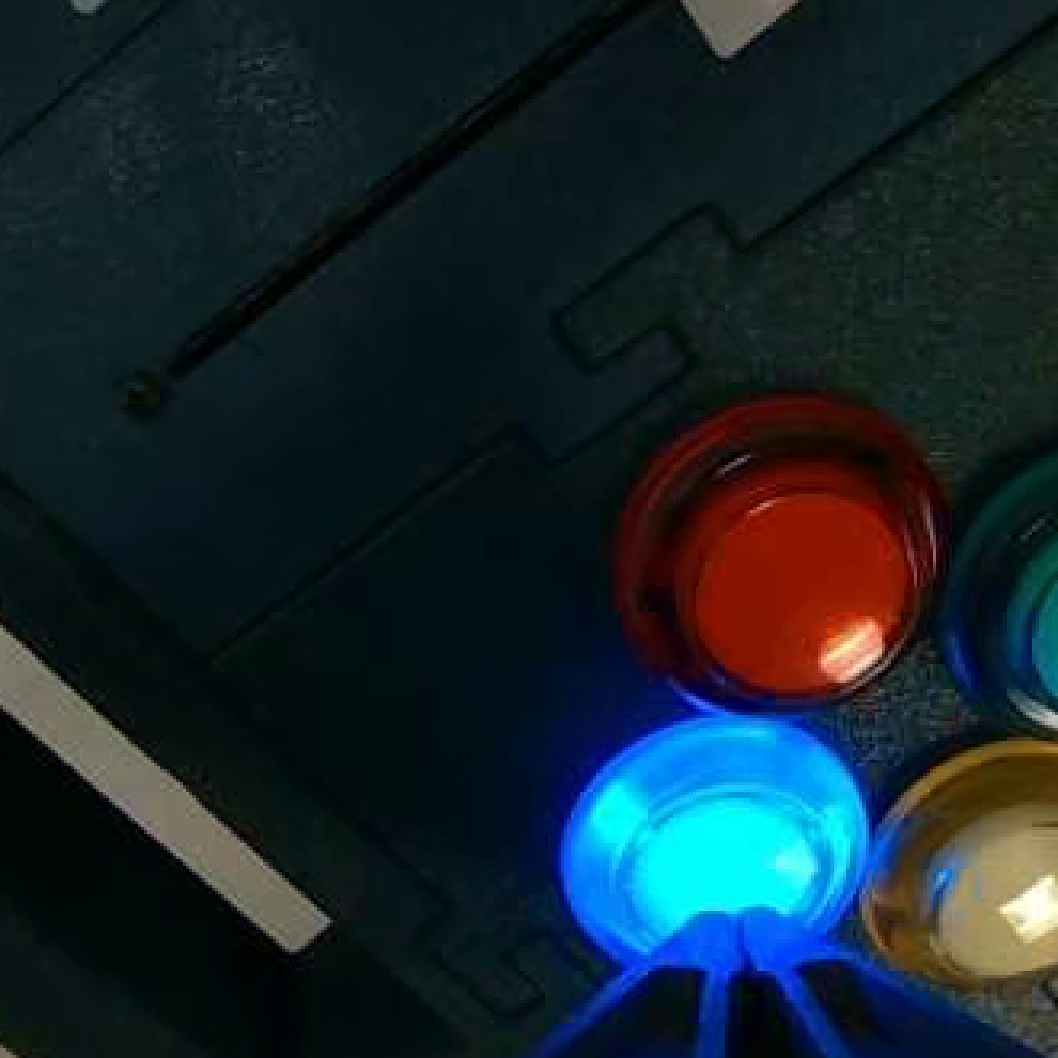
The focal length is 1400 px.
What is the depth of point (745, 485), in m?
0.123
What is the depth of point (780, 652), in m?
0.130
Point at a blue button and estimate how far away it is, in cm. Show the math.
Location: (716, 838)
Edge pixels: (561, 855), (865, 803)
Size in the image = √((865 - 561)² + (855 - 803)²) = 308 px
Physical size ≈ 3.2 cm
Distance from the camera = focal length × physical size / size in the image = 1400 × 3.2 / 308 = 14.5 cm
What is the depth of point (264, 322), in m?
0.116
